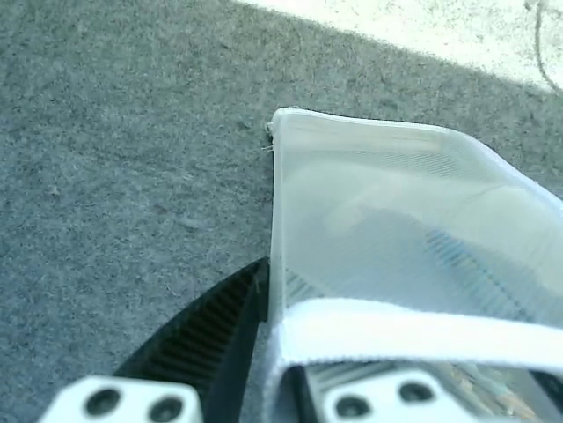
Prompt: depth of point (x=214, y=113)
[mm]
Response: around 271 mm

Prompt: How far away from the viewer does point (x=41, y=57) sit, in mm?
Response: around 270 mm

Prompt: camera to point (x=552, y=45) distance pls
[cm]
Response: around 26.8 cm

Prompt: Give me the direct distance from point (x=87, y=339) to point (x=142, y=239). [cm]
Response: around 8.0 cm

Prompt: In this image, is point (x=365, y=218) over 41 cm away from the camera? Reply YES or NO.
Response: NO

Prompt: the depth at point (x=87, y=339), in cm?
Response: around 27.7 cm

